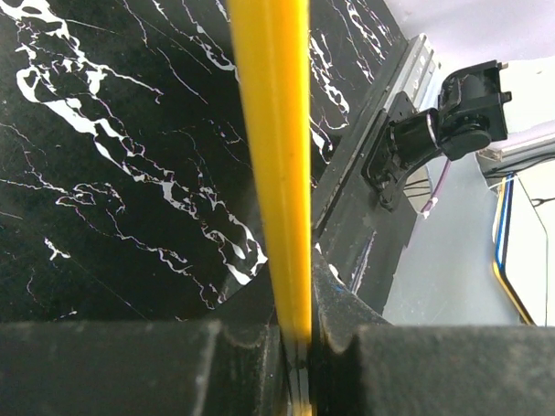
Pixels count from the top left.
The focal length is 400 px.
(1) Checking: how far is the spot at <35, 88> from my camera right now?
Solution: Approx. 239 millimetres.
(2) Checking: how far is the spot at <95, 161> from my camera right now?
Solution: Approx. 253 millimetres.
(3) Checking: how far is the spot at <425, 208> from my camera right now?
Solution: Approx. 546 millimetres.
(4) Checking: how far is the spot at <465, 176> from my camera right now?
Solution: Approx. 690 millimetres.
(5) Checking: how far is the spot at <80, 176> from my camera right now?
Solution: Approx. 245 millimetres.
